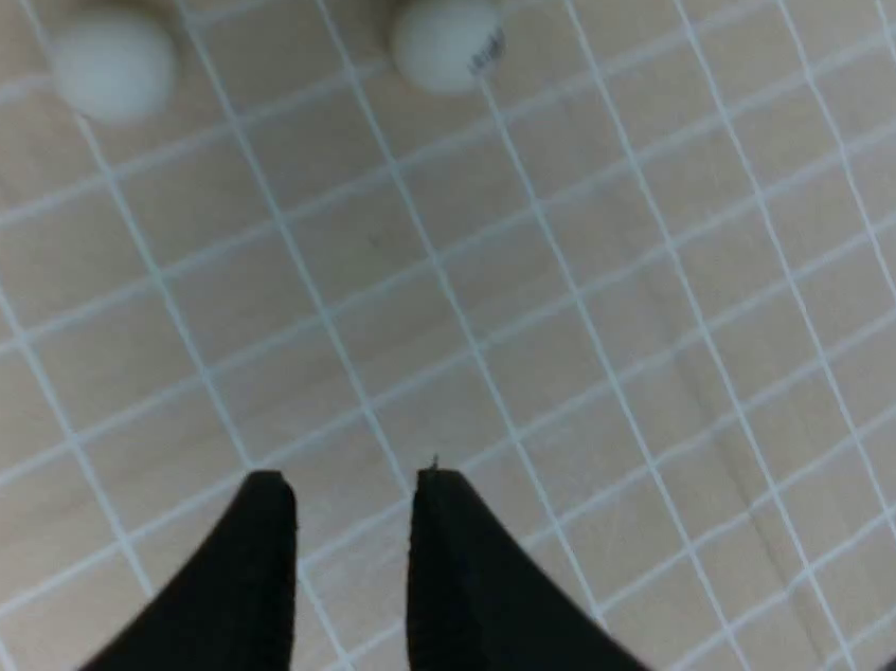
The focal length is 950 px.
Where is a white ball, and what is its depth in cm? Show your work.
Position in the image: (112, 53)
Edges: (53, 76), (177, 55)
Apparent size = sqrt((177 - 53)^2 + (76 - 55)^2) = 126 px
True size ≈ 3.9 cm
Depth = focal length * true size / apparent size = 950 * 3.9 / 126 = 29.4 cm
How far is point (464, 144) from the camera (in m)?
0.364
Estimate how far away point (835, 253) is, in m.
0.415
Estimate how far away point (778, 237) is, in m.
0.406
